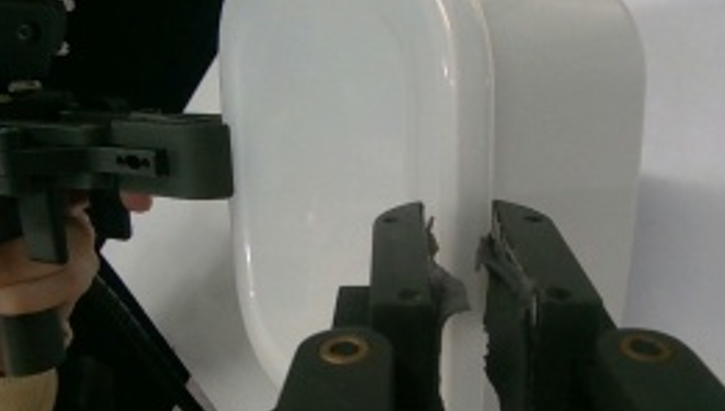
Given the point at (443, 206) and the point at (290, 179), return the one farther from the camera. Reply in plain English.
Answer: Out of the point at (443, 206) and the point at (290, 179), the one further from the camera is the point at (290, 179).
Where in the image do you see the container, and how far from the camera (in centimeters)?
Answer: (348, 95), 14.3 centimetres
